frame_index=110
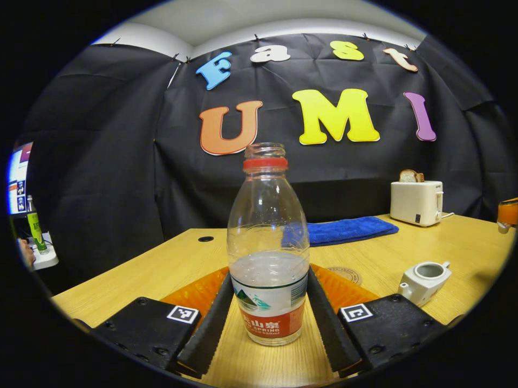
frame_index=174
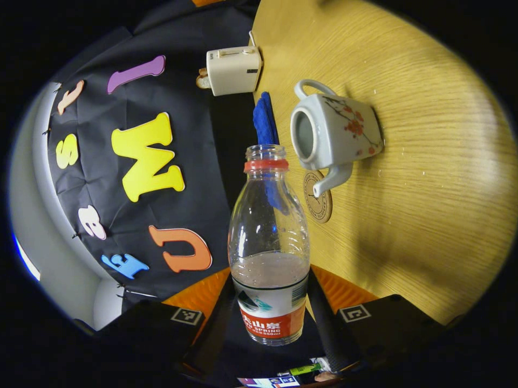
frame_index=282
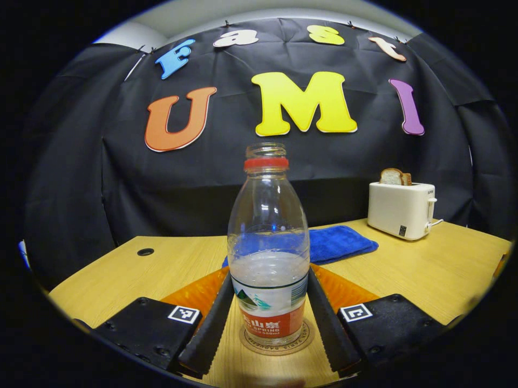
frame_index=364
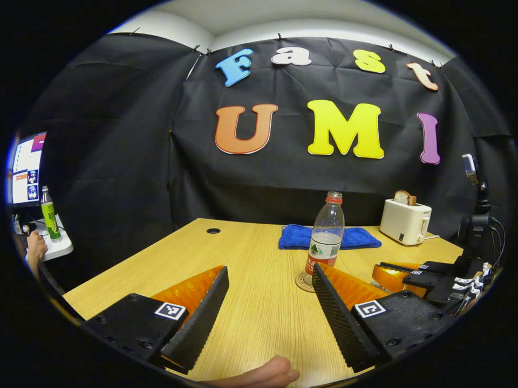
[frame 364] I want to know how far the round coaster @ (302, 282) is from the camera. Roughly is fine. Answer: Approx. 29 centimetres.
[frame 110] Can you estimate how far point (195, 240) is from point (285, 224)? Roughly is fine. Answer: Approx. 48 centimetres.
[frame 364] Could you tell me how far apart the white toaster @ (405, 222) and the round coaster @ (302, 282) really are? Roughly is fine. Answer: Approx. 43 centimetres.
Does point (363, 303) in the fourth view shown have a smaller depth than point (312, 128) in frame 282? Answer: Yep.
